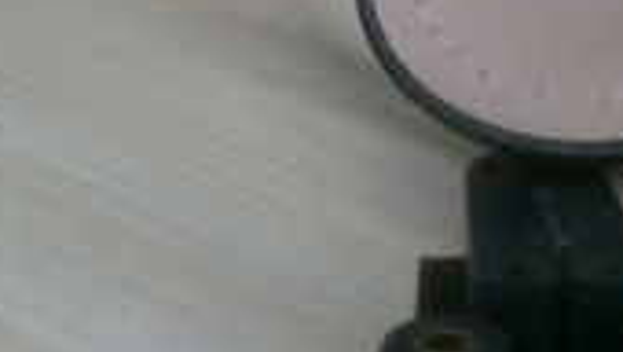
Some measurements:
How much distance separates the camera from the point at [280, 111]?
145 millimetres
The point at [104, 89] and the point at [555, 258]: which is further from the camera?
the point at [104, 89]
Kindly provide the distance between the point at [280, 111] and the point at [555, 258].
76 millimetres
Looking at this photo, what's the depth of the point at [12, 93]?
163 millimetres
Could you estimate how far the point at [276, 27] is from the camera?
147 millimetres
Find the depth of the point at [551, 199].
87 millimetres
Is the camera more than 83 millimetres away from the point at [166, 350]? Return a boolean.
true
